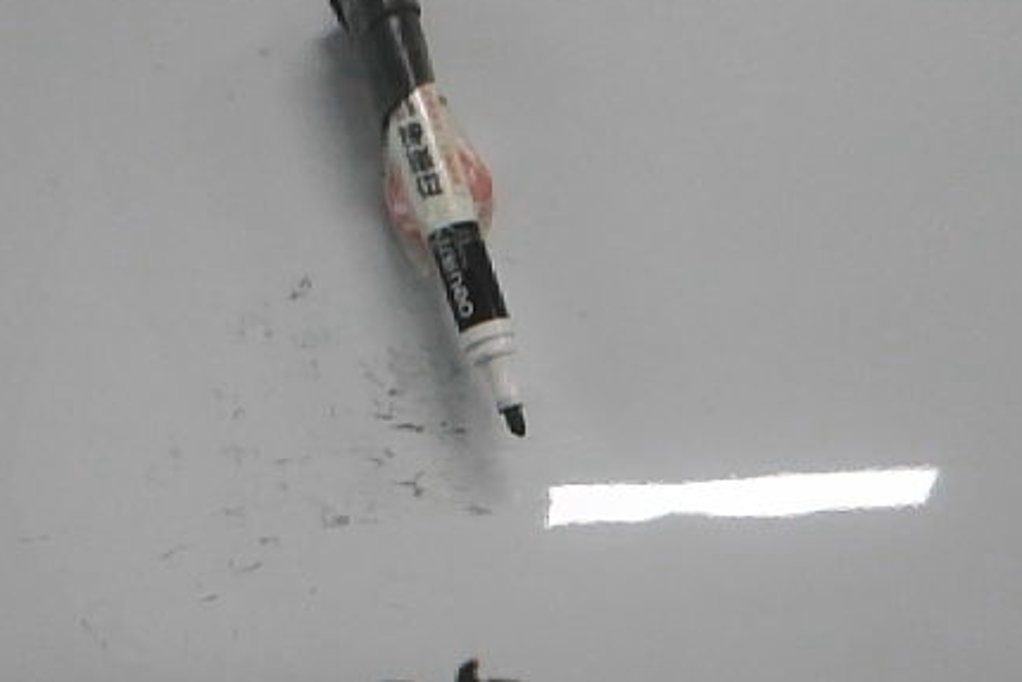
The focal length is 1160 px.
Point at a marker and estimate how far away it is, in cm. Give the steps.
Pixel: (436, 172)
Endpoints: (395, 219), (488, 192)
Size in pixels = sqrt((488 - 395)^2 + (219 - 192)^2) = 97 px
Physical size: about 2.6 cm
Depth = focal length * physical size / size in pixels = 1160 * 2.6 / 97 = 31.1 cm
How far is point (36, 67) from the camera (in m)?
0.338
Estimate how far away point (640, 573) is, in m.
0.322
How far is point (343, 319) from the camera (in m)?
0.331
